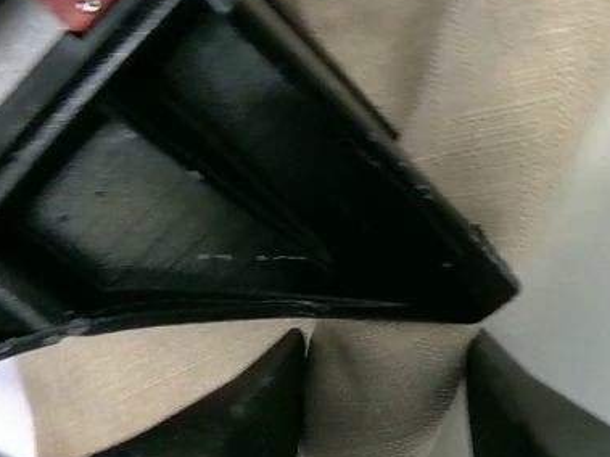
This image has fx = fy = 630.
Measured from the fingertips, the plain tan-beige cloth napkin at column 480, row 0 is 7.8 cm away.
